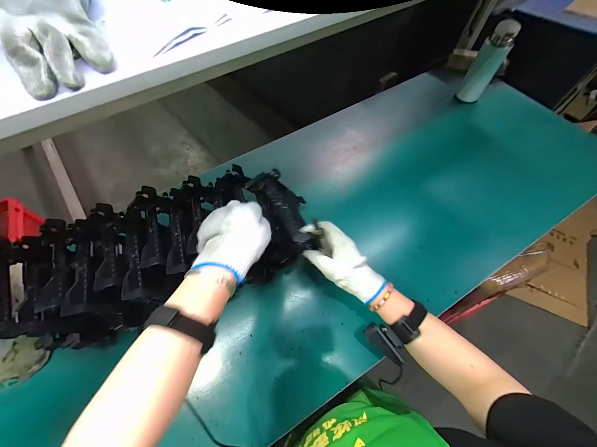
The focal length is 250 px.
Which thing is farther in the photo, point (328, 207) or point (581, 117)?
point (581, 117)

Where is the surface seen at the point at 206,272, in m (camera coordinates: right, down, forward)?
(-0.108, 0.057, 0.296)

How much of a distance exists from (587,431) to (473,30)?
961mm

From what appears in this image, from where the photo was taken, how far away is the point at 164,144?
1.895 m

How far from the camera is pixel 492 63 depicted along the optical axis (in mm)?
652

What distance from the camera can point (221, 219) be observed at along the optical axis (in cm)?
35.1

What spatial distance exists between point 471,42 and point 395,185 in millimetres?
499

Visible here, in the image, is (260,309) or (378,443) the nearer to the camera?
(378,443)

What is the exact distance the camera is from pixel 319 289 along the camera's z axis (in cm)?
53.7

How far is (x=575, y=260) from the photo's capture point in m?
1.310

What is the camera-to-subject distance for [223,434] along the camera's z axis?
425 millimetres

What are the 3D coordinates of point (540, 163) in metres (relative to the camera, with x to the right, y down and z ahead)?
(0.547, -0.136, 0.571)

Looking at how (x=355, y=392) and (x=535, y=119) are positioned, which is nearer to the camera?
(x=355, y=392)

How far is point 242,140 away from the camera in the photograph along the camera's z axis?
151.7cm

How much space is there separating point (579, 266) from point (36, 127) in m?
2.030

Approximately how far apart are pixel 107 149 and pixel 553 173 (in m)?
2.372

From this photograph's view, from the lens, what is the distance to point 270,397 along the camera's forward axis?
0.453m

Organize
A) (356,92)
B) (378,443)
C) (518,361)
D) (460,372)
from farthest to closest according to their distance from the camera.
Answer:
(518,361) > (356,92) > (460,372) > (378,443)

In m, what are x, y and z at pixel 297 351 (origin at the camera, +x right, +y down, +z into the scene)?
(-0.002, 0.244, 0.480)

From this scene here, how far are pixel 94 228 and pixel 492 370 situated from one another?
67.9cm

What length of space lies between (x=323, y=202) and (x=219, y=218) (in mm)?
474

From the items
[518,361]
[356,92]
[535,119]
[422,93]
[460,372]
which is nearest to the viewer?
[460,372]

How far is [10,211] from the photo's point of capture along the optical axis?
1063 mm
